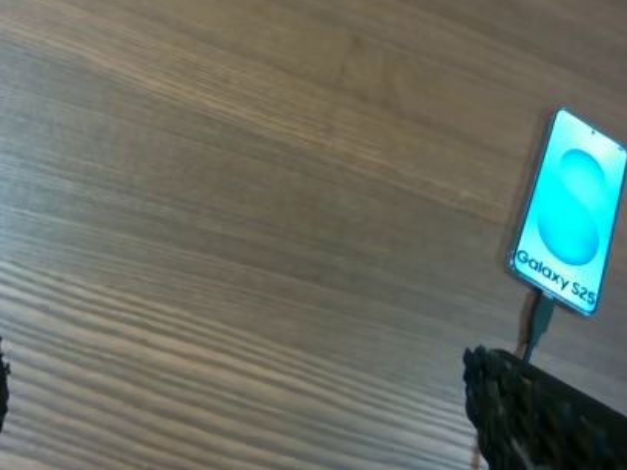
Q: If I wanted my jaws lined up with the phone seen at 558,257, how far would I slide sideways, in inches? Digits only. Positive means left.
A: -8.4
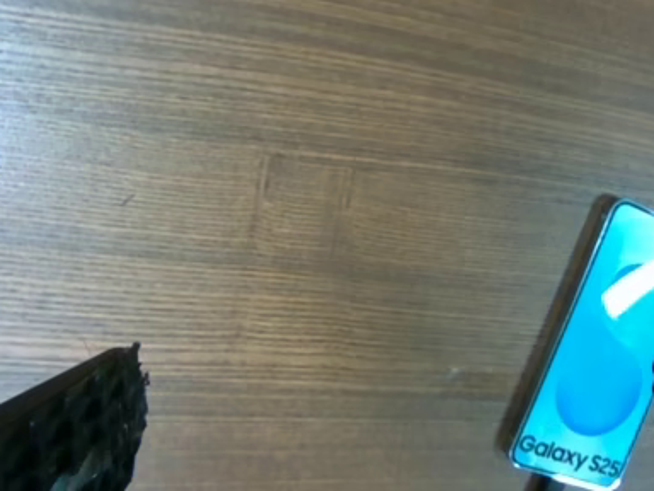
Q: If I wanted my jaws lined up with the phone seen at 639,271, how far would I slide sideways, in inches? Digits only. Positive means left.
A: -4.7
